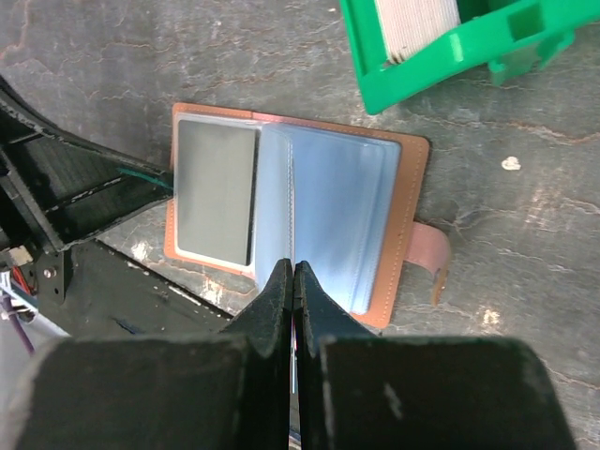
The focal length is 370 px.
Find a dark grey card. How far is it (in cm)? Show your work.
Position in the image: (216, 154)
Endpoints: (210, 256), (217, 125)
Apparent span = √((217 - 210)² + (256 - 125)²) = 131 px
Actual span ≈ 8.5 cm
Distance from the camera = focal length · actual span / apparent span = 370 · 8.5 / 131 = 24.0 cm
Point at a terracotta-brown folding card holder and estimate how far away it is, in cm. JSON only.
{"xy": [272, 187], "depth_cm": 21.1}
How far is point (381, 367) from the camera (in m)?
0.032
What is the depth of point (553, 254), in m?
0.162
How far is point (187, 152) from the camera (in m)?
0.231
